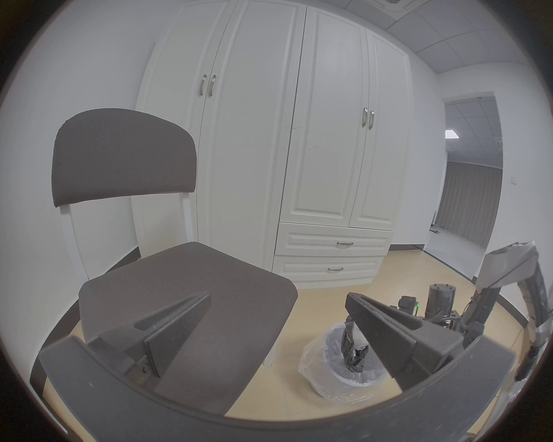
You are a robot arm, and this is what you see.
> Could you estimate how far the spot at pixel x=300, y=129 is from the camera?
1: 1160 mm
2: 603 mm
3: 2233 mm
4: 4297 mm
2
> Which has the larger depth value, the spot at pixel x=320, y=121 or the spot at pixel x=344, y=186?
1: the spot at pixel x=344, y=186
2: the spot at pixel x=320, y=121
1
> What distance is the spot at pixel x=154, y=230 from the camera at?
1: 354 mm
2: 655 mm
2
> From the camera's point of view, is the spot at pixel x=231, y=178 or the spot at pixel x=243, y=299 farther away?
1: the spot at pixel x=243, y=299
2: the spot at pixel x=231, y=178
2
